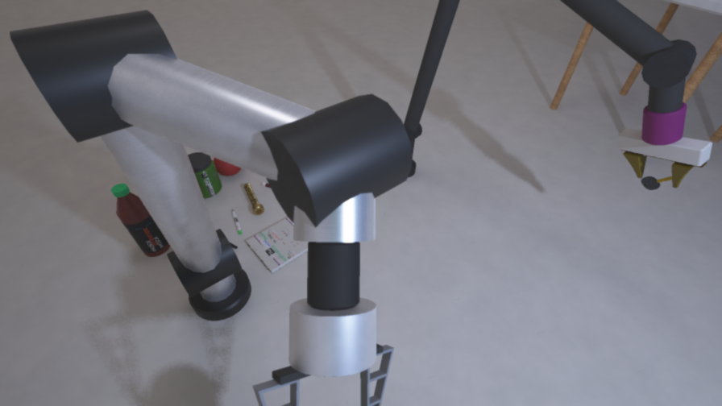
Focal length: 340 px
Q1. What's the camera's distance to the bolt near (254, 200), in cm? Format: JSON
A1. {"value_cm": 93.0}

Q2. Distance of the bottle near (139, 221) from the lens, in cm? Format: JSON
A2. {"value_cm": 74.1}

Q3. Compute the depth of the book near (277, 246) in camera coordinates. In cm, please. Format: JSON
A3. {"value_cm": 82.8}

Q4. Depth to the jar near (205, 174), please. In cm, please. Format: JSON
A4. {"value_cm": 91.7}

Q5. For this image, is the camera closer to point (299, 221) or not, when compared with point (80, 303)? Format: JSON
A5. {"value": true}

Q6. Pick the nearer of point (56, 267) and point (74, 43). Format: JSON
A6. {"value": "point (74, 43)"}

